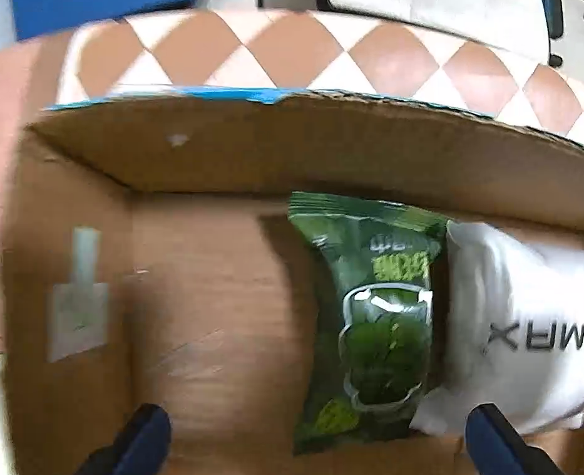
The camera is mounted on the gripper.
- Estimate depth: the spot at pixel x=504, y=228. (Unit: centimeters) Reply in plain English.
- In this image, the depth of the spot at pixel x=504, y=228 is roughly 20.3cm.
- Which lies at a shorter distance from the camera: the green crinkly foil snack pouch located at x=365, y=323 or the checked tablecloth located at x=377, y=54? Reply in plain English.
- Looking at the green crinkly foil snack pouch located at x=365, y=323 and the checked tablecloth located at x=377, y=54, the camera sits closer to the green crinkly foil snack pouch.
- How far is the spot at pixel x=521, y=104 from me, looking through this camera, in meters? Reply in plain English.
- The camera sees the spot at pixel x=521, y=104 at a depth of 0.223m.
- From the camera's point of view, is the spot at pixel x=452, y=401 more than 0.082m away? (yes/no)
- Yes
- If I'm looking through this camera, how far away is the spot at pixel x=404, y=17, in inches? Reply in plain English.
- The camera is separated from the spot at pixel x=404, y=17 by 21.2in.
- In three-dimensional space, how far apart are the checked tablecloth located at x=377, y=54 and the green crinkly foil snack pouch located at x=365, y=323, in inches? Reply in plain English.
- Straight-line distance, the checked tablecloth located at x=377, y=54 to the green crinkly foil snack pouch located at x=365, y=323: 6.6in.
